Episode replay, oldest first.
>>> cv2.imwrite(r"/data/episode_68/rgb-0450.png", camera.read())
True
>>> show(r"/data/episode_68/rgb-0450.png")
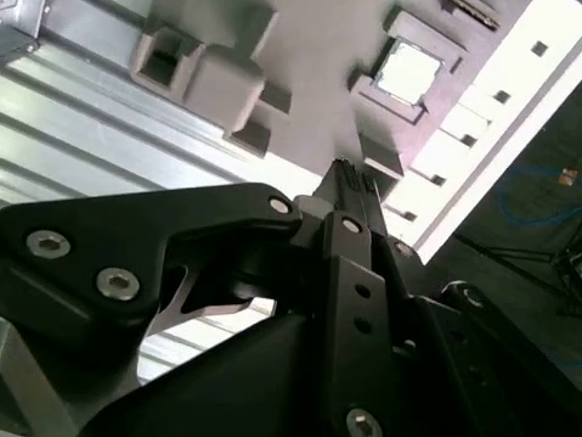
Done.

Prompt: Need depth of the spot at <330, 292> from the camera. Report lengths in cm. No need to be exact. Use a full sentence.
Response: From the viewpoint of this photo, the spot at <330, 292> is 9 centimetres away.

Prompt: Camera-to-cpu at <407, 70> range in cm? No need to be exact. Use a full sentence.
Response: The distance from the camera to the cpu at <407, 70> is 32 centimetres.

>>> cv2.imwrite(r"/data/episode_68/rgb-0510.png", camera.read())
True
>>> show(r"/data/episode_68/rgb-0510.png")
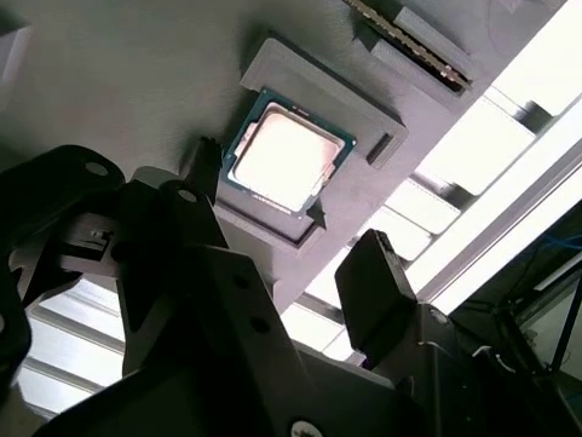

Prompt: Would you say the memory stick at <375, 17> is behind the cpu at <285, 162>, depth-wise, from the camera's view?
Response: No

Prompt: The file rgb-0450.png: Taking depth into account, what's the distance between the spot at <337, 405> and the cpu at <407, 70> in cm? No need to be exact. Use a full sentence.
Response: As the crow flies, the spot at <337, 405> to the cpu at <407, 70> is 30 centimetres.

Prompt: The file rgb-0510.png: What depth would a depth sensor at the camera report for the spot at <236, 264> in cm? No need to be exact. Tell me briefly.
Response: The scene depth at the spot at <236, 264> is 9 centimetres.

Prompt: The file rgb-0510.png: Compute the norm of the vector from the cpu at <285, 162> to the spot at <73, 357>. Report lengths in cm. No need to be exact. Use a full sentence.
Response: A straight line from the cpu at <285, 162> to the spot at <73, 357> would be 17 centimetres long.

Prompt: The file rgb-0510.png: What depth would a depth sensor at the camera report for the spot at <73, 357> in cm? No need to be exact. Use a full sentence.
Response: The range from the camera to the spot at <73, 357> is 25 centimetres.

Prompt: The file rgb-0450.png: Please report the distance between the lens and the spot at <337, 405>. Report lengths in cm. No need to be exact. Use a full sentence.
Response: Relative to the camera, the spot at <337, 405> sits at a depth of 7 centimetres.

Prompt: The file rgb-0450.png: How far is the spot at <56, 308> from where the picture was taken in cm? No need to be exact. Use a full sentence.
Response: The spot at <56, 308> has a depth from the camera of 7 centimetres.

